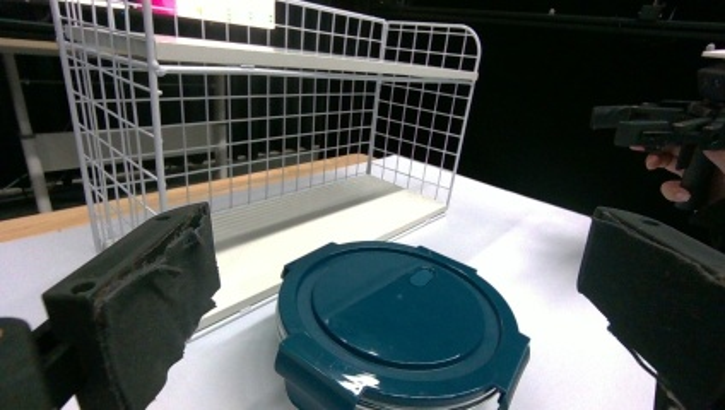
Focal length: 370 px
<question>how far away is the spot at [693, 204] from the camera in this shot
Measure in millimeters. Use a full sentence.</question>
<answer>In camera coordinates, the spot at [693, 204] has a depth of 395 mm.</answer>
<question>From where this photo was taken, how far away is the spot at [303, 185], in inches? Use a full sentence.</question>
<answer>Along the camera's viewing axis, the spot at [303, 185] is 22.0 in out.</answer>
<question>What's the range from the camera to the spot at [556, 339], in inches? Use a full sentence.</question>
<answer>From where the picture was taken, the spot at [556, 339] is about 12.6 in away.</answer>
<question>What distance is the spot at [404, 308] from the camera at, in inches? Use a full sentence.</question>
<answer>From the lens, the spot at [404, 308] is about 8.9 in away.</answer>
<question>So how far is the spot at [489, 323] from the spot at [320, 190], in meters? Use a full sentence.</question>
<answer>In the real scene, the spot at [489, 323] and the spot at [320, 190] are separated by 0.352 m, point to point.</answer>
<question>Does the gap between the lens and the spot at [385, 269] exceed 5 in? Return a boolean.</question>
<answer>True</answer>
